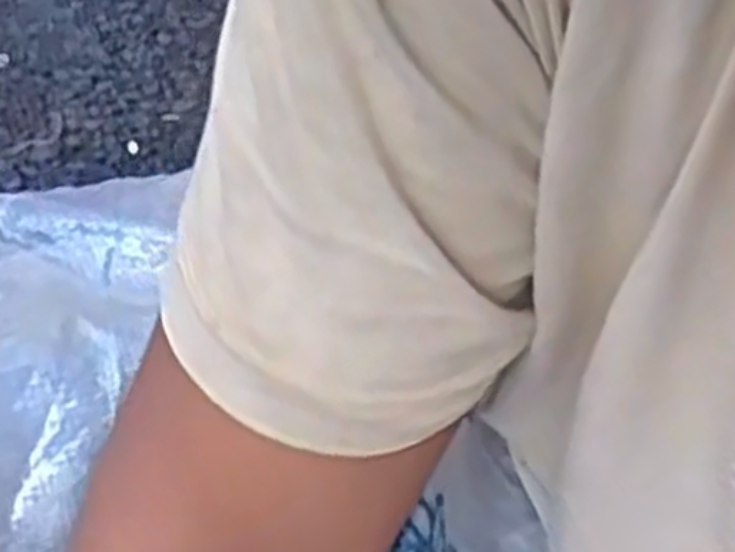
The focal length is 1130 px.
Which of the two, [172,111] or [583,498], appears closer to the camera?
[583,498]

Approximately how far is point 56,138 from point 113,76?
0.06 m

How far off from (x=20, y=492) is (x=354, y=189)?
0.21m

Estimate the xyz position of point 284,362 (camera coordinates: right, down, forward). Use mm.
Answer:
(-22, 22, 296)

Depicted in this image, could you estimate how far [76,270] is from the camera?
1.523 feet

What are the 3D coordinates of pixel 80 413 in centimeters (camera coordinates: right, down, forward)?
(-10.3, 4.9, 40.6)

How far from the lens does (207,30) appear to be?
732mm

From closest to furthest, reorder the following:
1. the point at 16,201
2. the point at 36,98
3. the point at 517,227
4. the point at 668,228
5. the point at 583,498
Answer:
the point at 668,228, the point at 517,227, the point at 583,498, the point at 16,201, the point at 36,98

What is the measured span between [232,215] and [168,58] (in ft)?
1.51

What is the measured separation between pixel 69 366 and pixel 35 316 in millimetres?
32

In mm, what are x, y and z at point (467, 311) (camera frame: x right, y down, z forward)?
(25, 9, 292)

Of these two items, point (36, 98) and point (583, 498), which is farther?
point (36, 98)

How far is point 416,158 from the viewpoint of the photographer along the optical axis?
25.4 centimetres

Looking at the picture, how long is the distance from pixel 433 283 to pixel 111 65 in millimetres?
487

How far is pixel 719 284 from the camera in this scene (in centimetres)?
25.8

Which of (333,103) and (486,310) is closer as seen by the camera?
(333,103)

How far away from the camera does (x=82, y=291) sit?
0.45 m

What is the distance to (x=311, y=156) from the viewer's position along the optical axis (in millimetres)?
268

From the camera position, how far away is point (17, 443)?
0.40 metres

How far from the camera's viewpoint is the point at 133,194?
1.604ft

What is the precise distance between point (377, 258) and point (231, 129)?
1.96 inches

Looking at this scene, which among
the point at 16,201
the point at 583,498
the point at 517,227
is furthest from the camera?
the point at 16,201

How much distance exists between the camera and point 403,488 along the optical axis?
1.160ft
